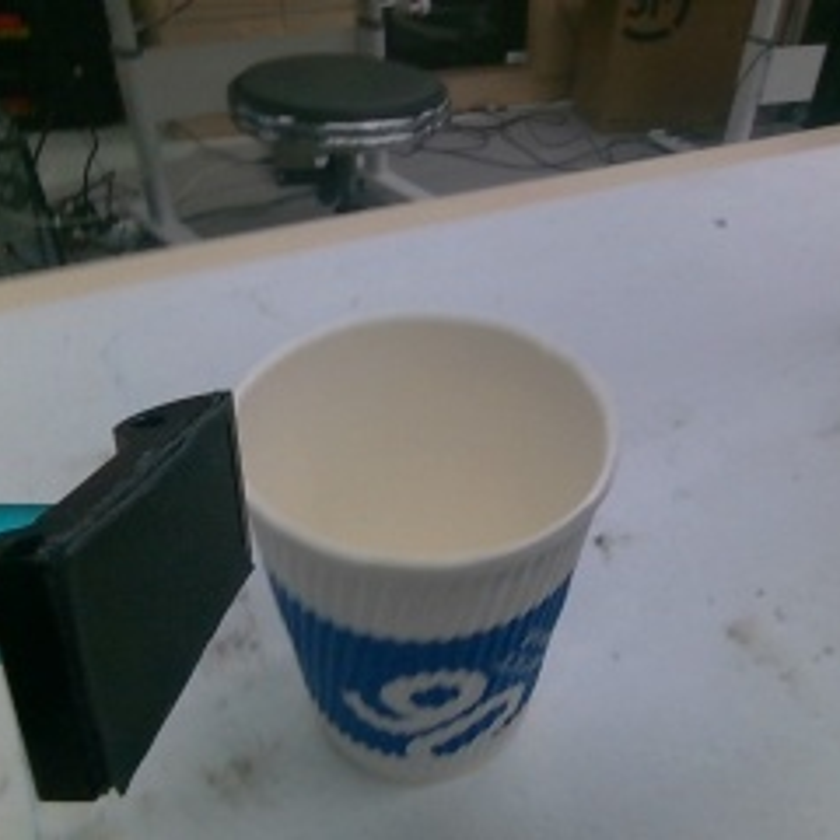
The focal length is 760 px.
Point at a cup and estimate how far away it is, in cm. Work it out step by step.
Location: (428, 435)
Edge pixels: (416, 315), (456, 771)
Span in pixels = sqrt((456 - 416)^2 + (771 - 315)^2) = 458 px
Actual span: about 11.1 cm
Depth = focal length * actual span / span in pixels = 760 * 11.1 / 458 = 18.4 cm
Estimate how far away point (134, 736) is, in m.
0.07
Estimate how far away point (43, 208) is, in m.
1.44
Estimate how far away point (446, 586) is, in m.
0.13
